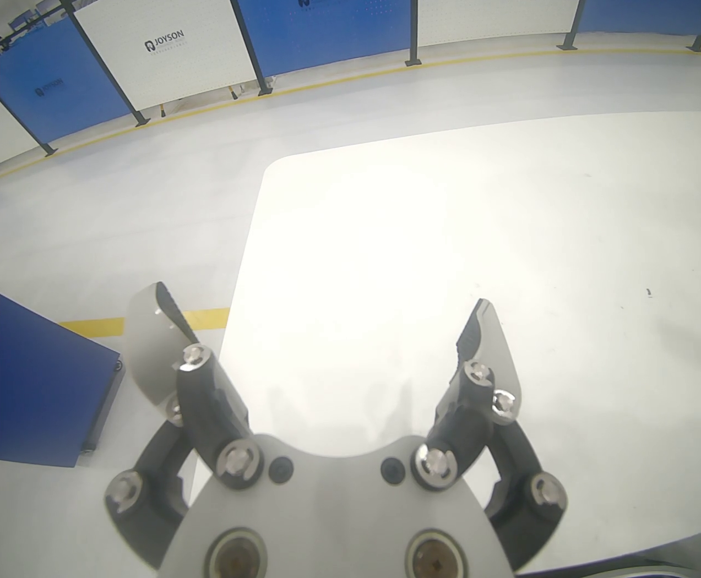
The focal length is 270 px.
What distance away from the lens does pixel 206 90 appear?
2768 millimetres

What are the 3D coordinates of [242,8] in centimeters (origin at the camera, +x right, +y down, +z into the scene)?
(-95.4, -249.3, 211.1)

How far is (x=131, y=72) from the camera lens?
2.51 meters

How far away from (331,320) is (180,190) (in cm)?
218.7

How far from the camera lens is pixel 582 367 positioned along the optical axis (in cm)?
24.4

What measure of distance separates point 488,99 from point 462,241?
227.4 cm

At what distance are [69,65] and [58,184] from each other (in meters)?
1.30

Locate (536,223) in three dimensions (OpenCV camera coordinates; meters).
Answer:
(0.244, -0.086, 0.346)

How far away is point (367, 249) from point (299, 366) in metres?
0.18

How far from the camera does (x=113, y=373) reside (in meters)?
1.02

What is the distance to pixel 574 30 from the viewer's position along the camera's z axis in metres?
2.12

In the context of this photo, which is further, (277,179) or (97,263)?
(97,263)

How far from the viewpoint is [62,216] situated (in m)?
2.02

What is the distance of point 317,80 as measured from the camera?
268.1cm

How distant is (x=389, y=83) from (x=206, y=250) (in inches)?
86.71

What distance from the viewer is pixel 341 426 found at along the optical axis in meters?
0.24

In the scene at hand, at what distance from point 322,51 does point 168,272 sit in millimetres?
2571

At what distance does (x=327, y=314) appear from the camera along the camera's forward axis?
1.024ft

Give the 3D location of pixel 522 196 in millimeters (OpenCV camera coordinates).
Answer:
(247, -132, 378)

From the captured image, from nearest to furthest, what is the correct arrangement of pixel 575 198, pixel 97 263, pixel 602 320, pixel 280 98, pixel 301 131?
1. pixel 602 320
2. pixel 575 198
3. pixel 97 263
4. pixel 301 131
5. pixel 280 98

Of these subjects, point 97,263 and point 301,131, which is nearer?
point 97,263

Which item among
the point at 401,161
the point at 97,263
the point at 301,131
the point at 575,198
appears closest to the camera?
the point at 575,198
